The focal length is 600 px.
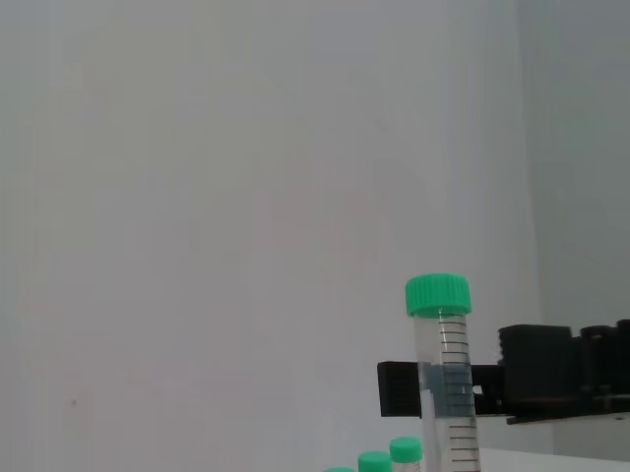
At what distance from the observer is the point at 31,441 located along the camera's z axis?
0.413 meters

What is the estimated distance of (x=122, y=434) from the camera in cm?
46.1

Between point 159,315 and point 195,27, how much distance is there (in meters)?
0.261

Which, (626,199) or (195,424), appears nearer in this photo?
(195,424)

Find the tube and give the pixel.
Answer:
[442, 394]

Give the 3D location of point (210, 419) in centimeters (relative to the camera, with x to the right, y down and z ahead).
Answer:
(-8.5, 15.6, 51.9)

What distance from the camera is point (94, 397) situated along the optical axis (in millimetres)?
448

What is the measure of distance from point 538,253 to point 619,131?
205mm

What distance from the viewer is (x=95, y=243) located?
0.459m

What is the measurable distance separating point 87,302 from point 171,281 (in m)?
0.074

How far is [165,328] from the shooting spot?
1.626 ft

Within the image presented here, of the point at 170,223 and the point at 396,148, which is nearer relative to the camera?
the point at 170,223

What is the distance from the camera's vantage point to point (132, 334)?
0.474 metres

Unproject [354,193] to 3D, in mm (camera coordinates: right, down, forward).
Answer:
(52, -51, 672)

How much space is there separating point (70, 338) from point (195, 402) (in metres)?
0.124

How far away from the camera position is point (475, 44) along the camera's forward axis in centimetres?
88.3

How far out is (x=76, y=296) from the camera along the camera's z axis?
1.457 ft
